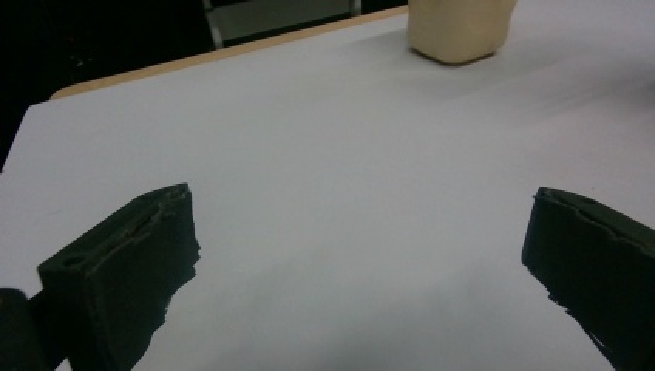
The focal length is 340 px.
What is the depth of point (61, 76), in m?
1.045
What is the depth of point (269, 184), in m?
0.226
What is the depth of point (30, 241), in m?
0.204
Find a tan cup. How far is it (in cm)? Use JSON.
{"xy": [458, 28], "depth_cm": 30.8}
